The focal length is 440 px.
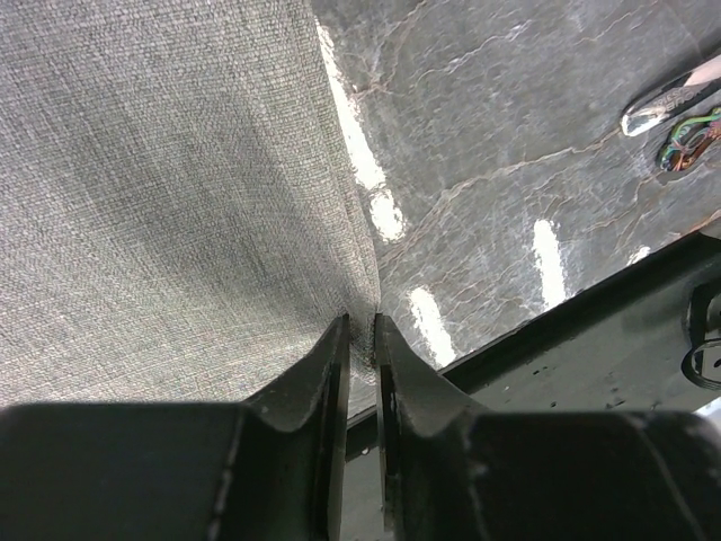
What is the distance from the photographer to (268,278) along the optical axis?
5.64 inches

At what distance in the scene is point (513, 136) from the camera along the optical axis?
0.485 feet

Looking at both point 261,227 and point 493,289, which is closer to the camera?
point 261,227

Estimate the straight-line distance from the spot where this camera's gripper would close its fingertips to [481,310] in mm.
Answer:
57

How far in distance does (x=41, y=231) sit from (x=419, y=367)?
0.106 metres

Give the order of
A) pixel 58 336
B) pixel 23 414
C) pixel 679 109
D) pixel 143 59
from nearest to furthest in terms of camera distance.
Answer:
pixel 23 414 < pixel 143 59 < pixel 58 336 < pixel 679 109

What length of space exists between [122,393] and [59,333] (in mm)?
30

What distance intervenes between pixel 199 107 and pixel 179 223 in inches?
1.31

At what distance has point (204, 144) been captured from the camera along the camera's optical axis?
119 mm

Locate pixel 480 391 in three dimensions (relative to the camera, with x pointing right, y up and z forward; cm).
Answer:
(5.2, -5.5, 20.3)

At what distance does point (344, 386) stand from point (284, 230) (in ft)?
0.165

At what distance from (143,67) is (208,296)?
0.221ft

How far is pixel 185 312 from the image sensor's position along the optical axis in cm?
14.1

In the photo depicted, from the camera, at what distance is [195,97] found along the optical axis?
0.113 m

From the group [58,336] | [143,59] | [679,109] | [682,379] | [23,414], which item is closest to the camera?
[23,414]

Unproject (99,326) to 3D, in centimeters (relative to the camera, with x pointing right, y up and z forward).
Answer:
(-8.2, -1.6, 13.4)

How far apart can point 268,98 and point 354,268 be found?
0.196 ft

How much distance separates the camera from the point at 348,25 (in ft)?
0.384

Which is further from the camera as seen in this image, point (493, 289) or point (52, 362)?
point (493, 289)

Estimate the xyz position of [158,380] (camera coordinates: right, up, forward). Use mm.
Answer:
(-71, -37, 149)

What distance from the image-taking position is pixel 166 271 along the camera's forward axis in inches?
5.21

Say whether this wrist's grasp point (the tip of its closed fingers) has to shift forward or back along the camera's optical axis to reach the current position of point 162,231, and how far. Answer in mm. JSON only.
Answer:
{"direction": "back", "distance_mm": 23}

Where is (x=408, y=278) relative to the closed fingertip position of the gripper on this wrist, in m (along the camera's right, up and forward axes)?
(0.017, 0.016, 0.012)

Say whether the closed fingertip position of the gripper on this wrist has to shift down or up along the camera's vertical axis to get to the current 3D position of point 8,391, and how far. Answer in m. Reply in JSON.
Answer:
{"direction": "down", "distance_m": 0.018}

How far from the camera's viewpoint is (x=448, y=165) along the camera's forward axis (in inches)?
5.71

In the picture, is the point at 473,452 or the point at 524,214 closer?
the point at 473,452

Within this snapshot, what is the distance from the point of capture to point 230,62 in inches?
4.37
